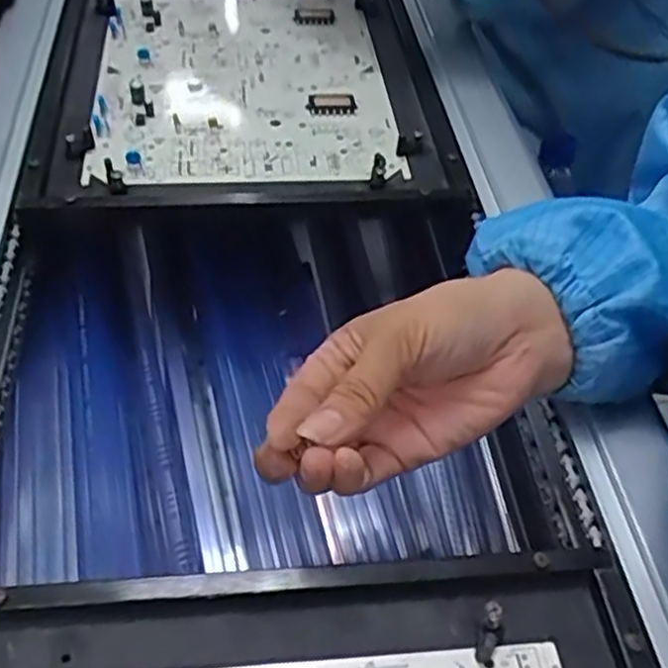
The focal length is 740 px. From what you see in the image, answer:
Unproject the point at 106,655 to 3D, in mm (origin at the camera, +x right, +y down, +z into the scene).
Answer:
(-86, 121, 274)

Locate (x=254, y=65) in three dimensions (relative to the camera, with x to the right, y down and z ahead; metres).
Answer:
(-0.060, -0.201, 0.563)

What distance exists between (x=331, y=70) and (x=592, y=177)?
12.89 inches

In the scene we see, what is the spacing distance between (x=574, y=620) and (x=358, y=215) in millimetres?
275

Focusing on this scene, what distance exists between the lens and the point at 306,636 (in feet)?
0.936

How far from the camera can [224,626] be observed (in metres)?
0.285

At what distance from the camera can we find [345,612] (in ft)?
0.955

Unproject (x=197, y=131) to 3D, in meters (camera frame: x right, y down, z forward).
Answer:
(-0.094, -0.139, 0.512)

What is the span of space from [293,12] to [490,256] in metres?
0.369

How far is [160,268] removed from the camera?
0.500 meters

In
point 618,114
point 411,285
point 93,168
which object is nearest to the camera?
point 93,168

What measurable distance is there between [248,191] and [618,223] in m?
0.231

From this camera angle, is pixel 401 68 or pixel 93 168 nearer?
pixel 93 168

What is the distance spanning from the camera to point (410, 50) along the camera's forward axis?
59.6cm

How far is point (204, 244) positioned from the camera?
49.0cm

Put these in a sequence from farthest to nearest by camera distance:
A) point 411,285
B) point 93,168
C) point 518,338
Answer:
1. point 411,285
2. point 93,168
3. point 518,338

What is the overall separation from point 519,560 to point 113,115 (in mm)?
397

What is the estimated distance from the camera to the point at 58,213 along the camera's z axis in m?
0.443

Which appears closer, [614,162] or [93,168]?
[93,168]

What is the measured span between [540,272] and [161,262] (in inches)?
10.40

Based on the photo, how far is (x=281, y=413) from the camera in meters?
0.290

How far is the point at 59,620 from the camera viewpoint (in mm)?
282

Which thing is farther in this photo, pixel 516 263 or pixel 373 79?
pixel 373 79
